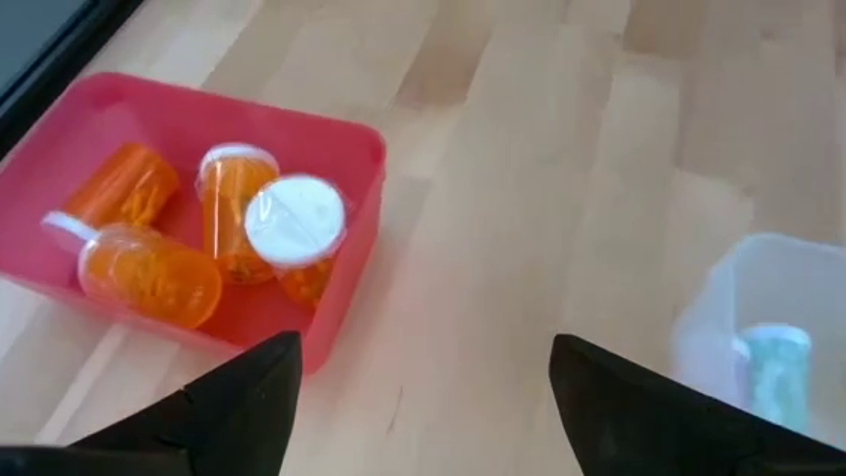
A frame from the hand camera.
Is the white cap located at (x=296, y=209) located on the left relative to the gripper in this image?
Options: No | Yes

Yes

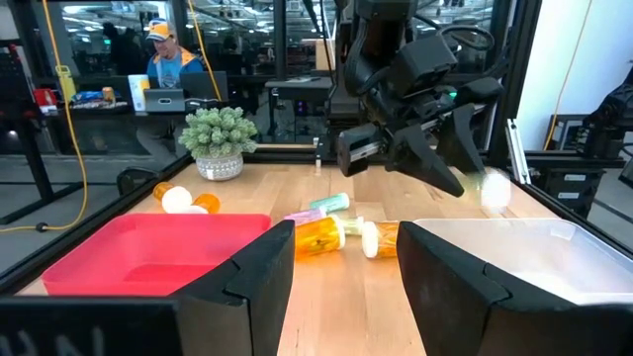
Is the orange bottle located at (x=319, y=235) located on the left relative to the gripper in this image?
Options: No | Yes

Yes

